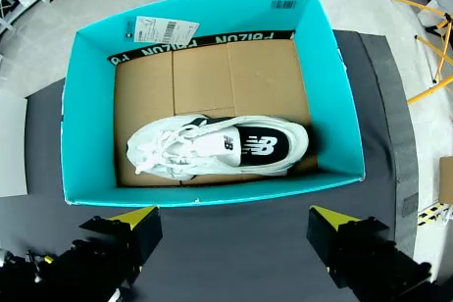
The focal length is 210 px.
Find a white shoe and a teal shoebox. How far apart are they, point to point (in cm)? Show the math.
White shoe: at (179, 147), depth ≈ 28.9 cm
Teal shoebox: at (241, 15), depth ≈ 30.6 cm
Gap across the image ≈ 23.7 cm
Depth gap = 30.6 − 28.9 = 1.7 cm
Distance = √(gap across the image² + depth gap²) = √(23.7² + 1.7²) = 23.8 cm
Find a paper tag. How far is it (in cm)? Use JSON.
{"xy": [152, 29], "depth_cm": 30.5}
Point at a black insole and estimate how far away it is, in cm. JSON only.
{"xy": [265, 145], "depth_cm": 31.8}
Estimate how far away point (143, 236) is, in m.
0.082
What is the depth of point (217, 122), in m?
0.297
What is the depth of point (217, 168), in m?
0.282
